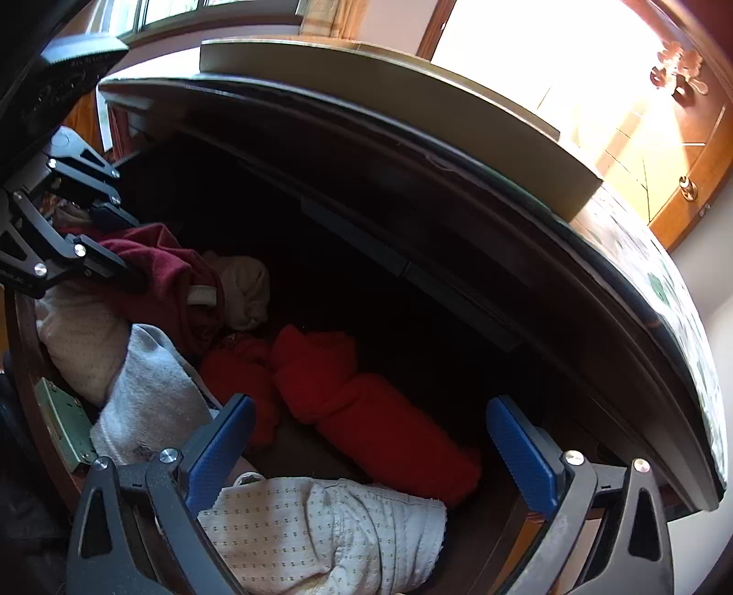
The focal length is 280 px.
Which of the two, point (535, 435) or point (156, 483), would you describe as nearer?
point (156, 483)

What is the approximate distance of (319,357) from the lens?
21.1 cm

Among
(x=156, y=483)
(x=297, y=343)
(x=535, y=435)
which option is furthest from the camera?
(x=297, y=343)

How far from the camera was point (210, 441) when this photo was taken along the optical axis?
0.072 m

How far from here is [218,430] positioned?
0.256ft

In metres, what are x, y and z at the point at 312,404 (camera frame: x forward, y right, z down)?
(0.191, -0.041, 0.063)

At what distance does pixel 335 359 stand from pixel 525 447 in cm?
16.0

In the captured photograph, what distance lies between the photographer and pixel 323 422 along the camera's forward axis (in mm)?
191

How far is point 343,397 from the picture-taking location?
196 millimetres

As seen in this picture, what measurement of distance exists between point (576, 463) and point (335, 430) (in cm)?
16.2

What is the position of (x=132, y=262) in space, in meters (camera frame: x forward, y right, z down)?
(0.150, -0.175, -0.039)

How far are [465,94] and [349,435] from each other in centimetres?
25.0

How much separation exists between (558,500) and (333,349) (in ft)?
0.610

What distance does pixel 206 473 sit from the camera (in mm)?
63

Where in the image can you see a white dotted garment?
(321, 527)

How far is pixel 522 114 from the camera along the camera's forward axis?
22.3 centimetres

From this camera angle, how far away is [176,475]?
54 mm
